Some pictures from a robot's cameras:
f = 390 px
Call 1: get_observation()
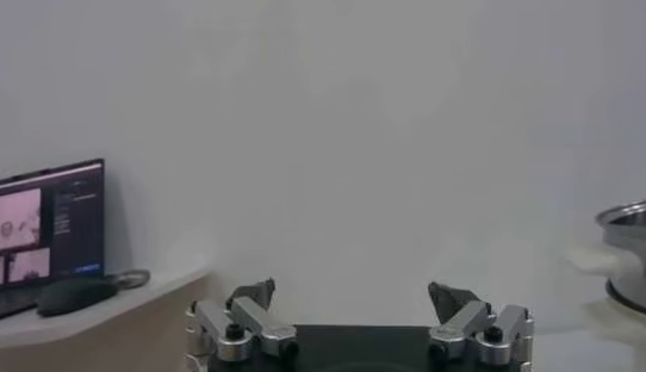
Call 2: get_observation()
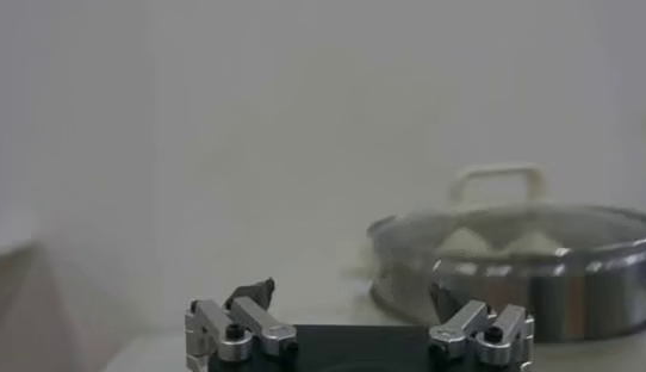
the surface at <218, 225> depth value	62 cm.
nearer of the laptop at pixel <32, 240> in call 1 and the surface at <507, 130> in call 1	The surface at <507, 130> in call 1.
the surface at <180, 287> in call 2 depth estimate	63 cm.
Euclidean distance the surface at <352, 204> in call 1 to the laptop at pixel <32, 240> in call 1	69 cm.
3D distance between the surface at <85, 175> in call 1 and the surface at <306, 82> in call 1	52 cm.
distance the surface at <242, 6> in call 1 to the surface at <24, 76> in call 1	55 cm.
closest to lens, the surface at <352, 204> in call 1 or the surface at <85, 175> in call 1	The surface at <352, 204> in call 1.
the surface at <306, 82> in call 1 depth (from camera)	76 cm.
